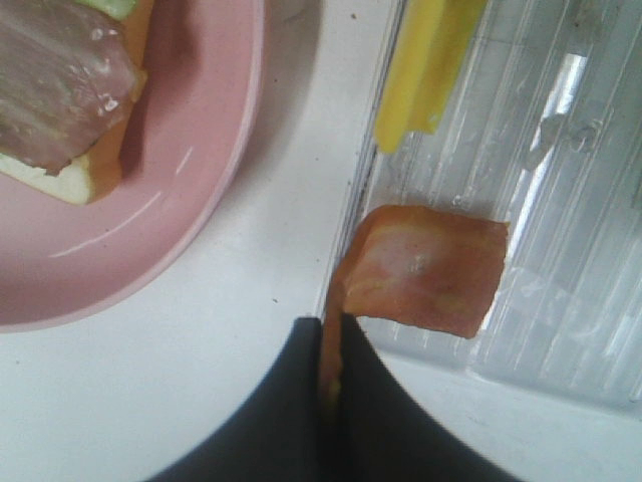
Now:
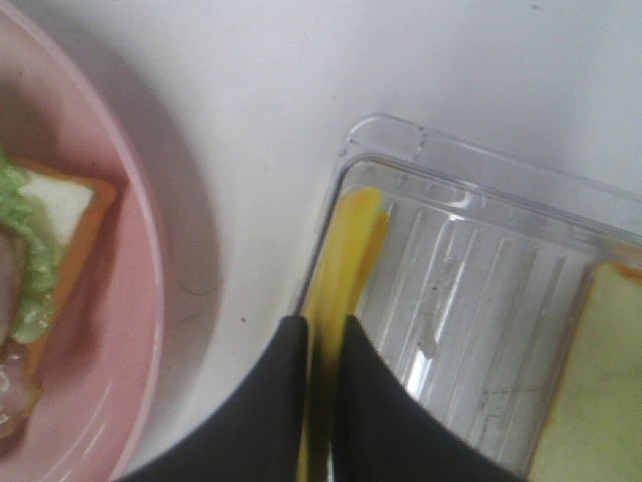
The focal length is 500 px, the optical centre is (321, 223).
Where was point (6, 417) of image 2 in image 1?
[115, 102]
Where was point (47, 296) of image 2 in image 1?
out of view
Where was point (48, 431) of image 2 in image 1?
[162, 149]
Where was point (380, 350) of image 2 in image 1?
[521, 47]
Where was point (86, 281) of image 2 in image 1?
out of view
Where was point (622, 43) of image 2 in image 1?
out of view
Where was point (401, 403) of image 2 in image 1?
on the gripper
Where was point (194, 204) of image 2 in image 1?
out of view
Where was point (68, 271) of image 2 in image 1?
out of view
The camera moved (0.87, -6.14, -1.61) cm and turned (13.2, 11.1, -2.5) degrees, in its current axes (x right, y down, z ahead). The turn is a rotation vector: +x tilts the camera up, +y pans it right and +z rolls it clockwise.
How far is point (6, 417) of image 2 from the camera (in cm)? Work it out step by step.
Same point in image 1: (115, 102)
Lens distortion: small
With the camera's turn undone = (115, 102) rotated by (-13.2, -11.1, 2.5) degrees = (3, 202)
Disparity in y = 202 - 417 = -215 px
Pixels from centre = 202 - 223 = -21 px
Depth = (focal length * move down - pixels from centre * move ahead) / disparity = (500 * (-6.14) - (-21) * (-1.61)) / (-215) = (-3070 - 33.81) / (-215) = -3103.81 / (-215) = 14.4 cm
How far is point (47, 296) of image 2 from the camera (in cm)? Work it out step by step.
Same point in image 1: out of view, so can't triangulate
Depth by eye: about 14.8 cm
